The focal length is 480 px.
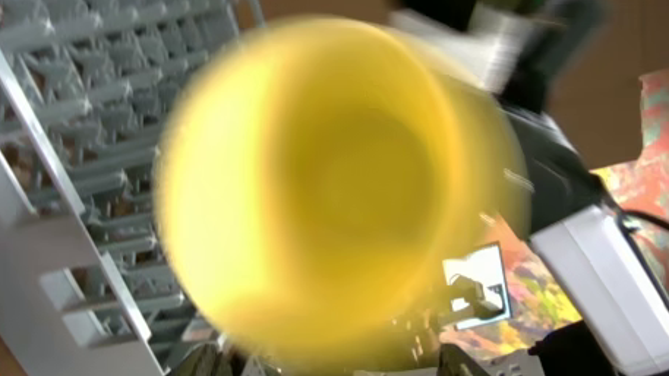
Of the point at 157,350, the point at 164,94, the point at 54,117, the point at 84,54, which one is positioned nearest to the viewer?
the point at 157,350

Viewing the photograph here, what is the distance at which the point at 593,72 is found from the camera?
810mm

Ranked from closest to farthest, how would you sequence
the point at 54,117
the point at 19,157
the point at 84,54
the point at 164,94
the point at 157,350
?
the point at 19,157
the point at 157,350
the point at 54,117
the point at 84,54
the point at 164,94

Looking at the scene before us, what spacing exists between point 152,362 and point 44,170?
0.143m

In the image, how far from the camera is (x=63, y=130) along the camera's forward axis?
1.281 feet

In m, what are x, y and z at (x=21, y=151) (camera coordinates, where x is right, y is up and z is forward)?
(-0.174, 0.020, 0.261)

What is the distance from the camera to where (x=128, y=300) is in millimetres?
297

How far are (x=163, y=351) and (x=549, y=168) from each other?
0.974 feet

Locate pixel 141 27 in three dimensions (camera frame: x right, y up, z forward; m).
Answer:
(-0.200, 0.167, 0.493)

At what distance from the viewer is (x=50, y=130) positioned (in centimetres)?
38.1

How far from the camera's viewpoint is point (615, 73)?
814 mm

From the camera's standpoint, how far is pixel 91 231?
0.282m

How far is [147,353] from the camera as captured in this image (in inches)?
12.31

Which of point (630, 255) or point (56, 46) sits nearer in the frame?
point (630, 255)

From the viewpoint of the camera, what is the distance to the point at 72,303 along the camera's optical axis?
0.302 metres

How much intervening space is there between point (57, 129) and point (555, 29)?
1.215 ft

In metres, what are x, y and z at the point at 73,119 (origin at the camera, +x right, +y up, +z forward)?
(-0.219, 0.058, 0.398)

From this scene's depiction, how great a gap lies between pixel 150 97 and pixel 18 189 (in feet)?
0.779

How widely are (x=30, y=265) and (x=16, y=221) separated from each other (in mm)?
30

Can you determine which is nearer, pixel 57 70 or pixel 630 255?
pixel 630 255

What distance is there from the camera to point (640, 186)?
94.93 inches

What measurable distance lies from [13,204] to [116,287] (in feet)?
0.247

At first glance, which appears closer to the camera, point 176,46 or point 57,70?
point 57,70
